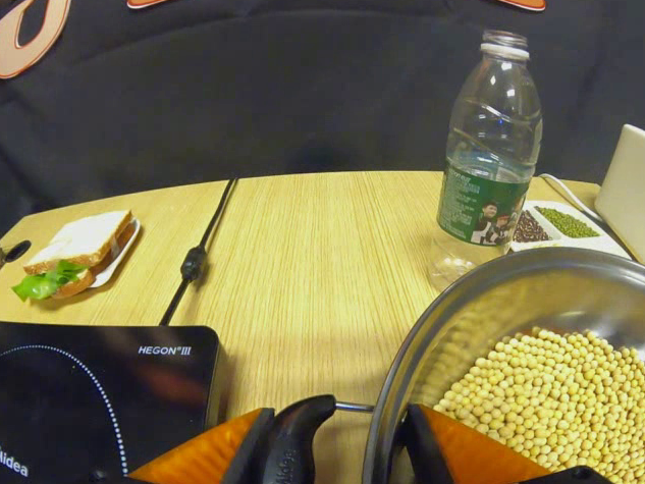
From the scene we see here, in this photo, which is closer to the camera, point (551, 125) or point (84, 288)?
point (84, 288)

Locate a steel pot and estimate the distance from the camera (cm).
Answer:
(556, 296), 17.0 cm

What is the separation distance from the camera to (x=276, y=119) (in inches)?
17.60

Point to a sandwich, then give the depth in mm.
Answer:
(78, 254), 247 mm

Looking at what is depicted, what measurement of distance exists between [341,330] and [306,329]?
25 millimetres

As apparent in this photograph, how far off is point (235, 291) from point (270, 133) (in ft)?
1.031

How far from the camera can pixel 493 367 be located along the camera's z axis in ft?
0.544

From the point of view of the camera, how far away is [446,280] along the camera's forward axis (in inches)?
8.87

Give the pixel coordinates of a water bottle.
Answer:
(491, 157)

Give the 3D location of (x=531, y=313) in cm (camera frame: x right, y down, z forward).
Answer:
(13.8, 5.0, 17.6)

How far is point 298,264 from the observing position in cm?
27.8

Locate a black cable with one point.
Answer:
[197, 259]

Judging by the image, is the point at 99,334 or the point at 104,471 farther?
the point at 99,334

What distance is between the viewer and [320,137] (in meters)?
0.468

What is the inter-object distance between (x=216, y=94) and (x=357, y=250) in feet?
1.122

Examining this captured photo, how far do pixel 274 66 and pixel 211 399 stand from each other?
449mm

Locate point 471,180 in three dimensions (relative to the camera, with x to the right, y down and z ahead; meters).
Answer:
(0.089, -0.044, 0.178)

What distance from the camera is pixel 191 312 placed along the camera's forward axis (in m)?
0.235

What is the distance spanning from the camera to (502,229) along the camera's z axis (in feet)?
0.619

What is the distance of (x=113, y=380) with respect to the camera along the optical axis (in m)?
0.133

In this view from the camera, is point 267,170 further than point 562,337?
Yes

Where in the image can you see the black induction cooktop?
(58, 412)
